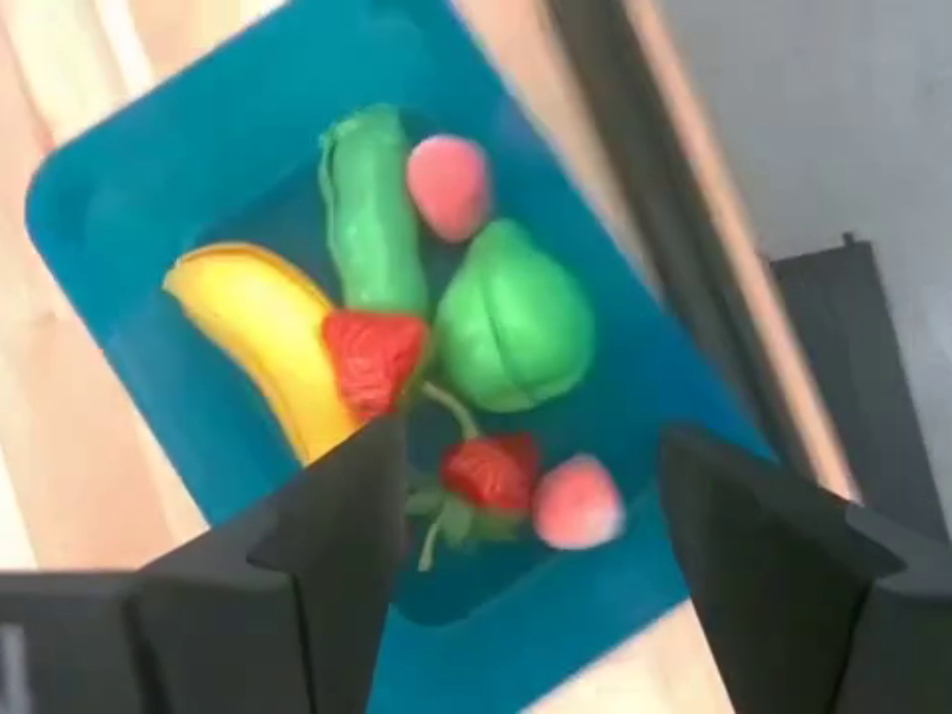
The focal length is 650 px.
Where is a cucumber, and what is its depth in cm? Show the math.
Position in the image: (369, 209)
Edges: (356, 111), (383, 308)
Size in the image = √((383 - 356)² + (308 - 111)²) = 199 px
True size ≈ 6.3 cm
Distance from the camera = focal length × true size / size in the image = 650 × 6.3 / 199 = 20.6 cm
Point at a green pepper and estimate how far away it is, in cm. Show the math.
Position in the image: (514, 328)
Edges: (450, 389), (564, 270)
Size in the image = √((564 - 450)² + (389 - 270)²) = 165 px
True size ≈ 4.6 cm
Distance from the camera = focal length × true size / size in the image = 650 × 4.6 / 165 = 18.1 cm
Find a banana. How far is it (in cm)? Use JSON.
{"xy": [260, 338], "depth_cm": 19.1}
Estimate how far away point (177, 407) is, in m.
0.17
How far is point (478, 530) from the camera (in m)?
0.20
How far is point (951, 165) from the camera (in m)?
1.07
